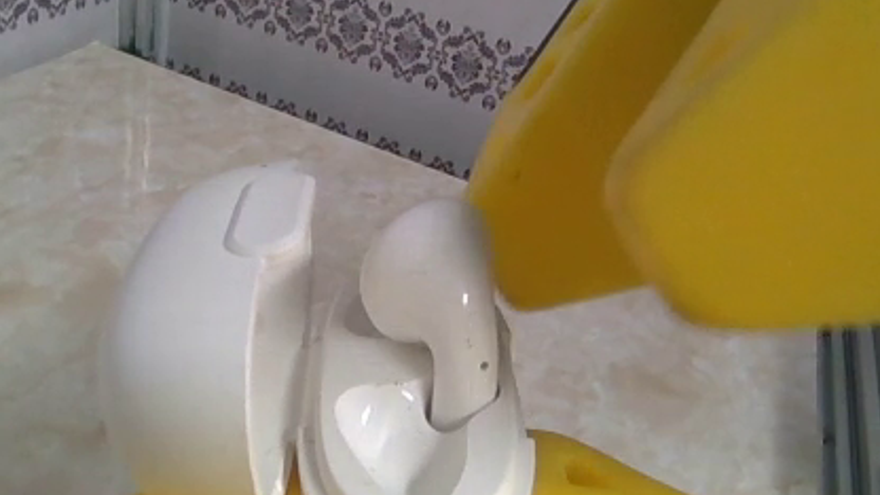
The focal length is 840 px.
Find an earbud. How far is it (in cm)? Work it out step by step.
Location: (426, 286)
Opposite edges: (375, 324), (494, 307)
Size in the image = √((494 - 375)² + (324 - 307)²) = 120 px
Real size ≈ 1.3 cm
Distance = focal length × real size / size in the image = 840 × 1.3 / 120 = 9.1 cm
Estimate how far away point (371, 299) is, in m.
0.088
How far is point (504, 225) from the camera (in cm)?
10.5
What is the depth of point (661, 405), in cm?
52.1
